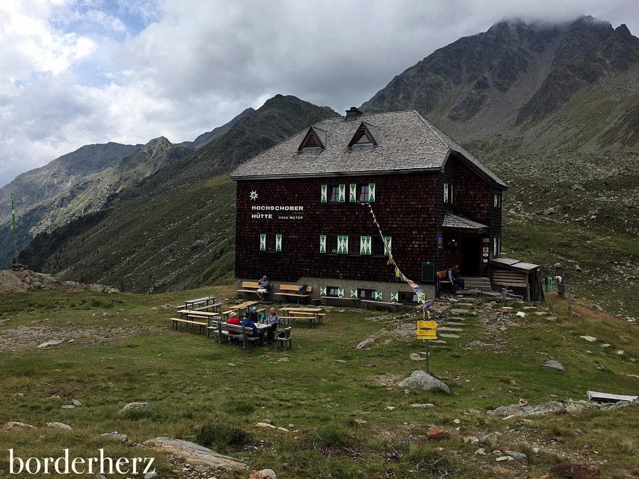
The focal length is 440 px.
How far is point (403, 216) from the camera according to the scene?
2689cm

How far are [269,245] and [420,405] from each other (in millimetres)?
21317

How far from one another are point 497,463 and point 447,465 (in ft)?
3.11

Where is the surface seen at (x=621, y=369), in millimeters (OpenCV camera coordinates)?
(11580, 4977, 16875)

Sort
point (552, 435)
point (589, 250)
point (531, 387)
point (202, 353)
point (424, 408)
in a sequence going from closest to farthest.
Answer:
point (552, 435)
point (424, 408)
point (531, 387)
point (202, 353)
point (589, 250)

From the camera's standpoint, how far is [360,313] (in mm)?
26203

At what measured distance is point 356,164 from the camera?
28344 millimetres

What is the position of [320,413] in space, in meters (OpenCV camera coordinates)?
(0.03, 4.12, 10.41)

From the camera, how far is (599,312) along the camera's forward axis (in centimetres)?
2791

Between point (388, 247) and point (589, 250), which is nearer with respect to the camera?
point (388, 247)

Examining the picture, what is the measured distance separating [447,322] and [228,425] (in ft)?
51.4

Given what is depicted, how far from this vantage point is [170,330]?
21.1m

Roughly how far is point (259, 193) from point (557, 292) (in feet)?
77.9

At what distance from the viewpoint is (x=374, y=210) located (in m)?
27.7

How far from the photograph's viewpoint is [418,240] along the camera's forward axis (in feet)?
86.7

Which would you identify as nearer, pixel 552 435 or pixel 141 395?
pixel 552 435

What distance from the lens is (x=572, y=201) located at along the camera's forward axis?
64.2 meters

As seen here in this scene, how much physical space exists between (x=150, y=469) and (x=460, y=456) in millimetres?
5218

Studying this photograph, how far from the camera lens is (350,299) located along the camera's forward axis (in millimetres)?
28062

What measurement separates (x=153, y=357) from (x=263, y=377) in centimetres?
488

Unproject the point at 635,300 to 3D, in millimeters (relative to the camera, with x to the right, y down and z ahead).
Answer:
(26645, 5149, 37125)

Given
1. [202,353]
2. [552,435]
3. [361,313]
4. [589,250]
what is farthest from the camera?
[589,250]

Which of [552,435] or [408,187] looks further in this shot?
[408,187]
